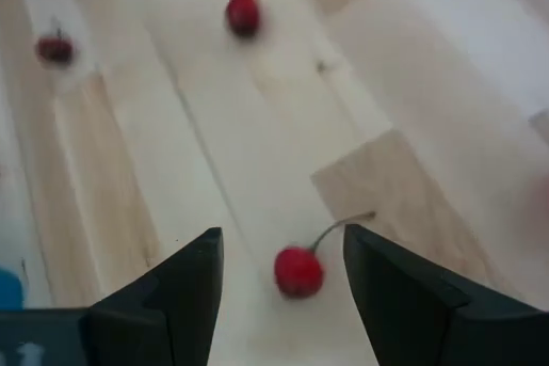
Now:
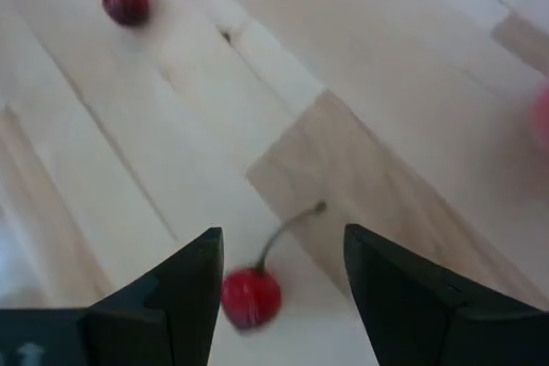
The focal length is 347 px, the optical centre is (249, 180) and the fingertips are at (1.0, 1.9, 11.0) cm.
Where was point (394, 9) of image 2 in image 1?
[459, 83]
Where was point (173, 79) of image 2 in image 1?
[265, 89]
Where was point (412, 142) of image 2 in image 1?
[453, 183]
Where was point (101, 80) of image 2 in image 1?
[199, 73]
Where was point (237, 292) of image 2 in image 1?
[289, 266]
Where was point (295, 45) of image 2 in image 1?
[376, 89]
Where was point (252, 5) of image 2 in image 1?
[346, 50]
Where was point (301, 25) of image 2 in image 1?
[383, 75]
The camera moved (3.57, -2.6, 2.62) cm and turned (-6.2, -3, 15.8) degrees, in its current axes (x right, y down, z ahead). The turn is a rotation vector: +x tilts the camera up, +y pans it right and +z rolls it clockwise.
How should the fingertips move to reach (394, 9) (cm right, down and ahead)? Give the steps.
Match in image 1: (459, 83)
Lens distortion: small
Corrected for the turn = (459, 83) rotated by (6.2, 3, -15.8) degrees = (452, -24)
Parallax in x = 452 - 394 = 58 px
Pixels from centre = 452 - 249 = 203 px
Depth = (focal length * move right - pixels from centre * move ahead) / parallax = (347 * 3.57 - 203 * 2.62) / 58 = (1238.79 - 531.86) / 58 = 706.93 / 58 = 12.2 cm
Right of the camera = (x - centre x) * depth / focal length = (394 - 249) * 12.2 / 347 = 5.1 cm
Down from the camera = (y - centre y) * depth / focal length = (9 - 180) * 12.2 / 347 = -6.0 cm
Offset = (right, down, depth) - fingertips = (5.1, -6.0, 12.2) - (1.0, 1.9, 11.0) = (4.1, -7.9, 1.2) cm
Between the fingers? no
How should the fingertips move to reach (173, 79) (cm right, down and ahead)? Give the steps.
Match in image 1: (265, 89)
Lens distortion: small
Corrected for the turn = (265, 89) rotated by (6.2, 3, -15.8) degrees = (252, 44)
Parallax in x = 252 - 173 = 79 px
Pixels from centre = 252 - 249 = 3 px
Depth = (focal length * move right - pixels from centre * move ahead) / parallax = (347 * 3.57 - 3 * 2.62) / 79 = (1238.79 - 7.86) / 79 = 1230.93 / 79 = 15.6 cm
Right of the camera = (x - centre x) * depth / focal length = (173 - 249) * 15.6 / 347 = -3.4 cm
Down from the camera = (y - centre y) * depth / focal length = (79 - 180) * 15.6 / 347 = -4.5 cm
Offset = (right, down, depth) - fingertips = (-3.4, -4.5, 15.6) - (1.0, 1.9, 11.0) = (-4.4, -6.4, 4.6) cm
Between the fingers? no
